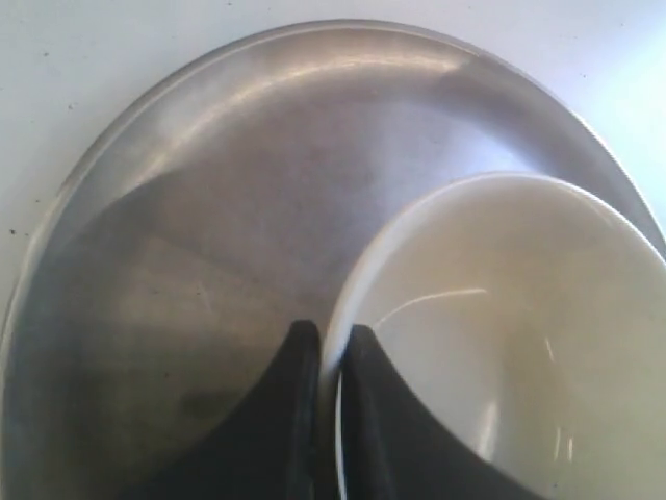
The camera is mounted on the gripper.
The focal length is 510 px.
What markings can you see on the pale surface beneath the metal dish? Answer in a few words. Small scattered dark specks
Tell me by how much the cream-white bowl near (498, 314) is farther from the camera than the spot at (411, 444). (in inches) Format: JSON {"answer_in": 3.8}
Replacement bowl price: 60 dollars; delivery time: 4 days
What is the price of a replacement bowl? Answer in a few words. 60 dollars
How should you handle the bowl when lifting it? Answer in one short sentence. Grip it gently but firmly by the rim and keep it level as you lift.
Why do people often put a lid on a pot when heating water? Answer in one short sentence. A lid traps heat, so the water boils sooner.
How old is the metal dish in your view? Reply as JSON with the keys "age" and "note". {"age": null, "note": "can't tell from the photo"}
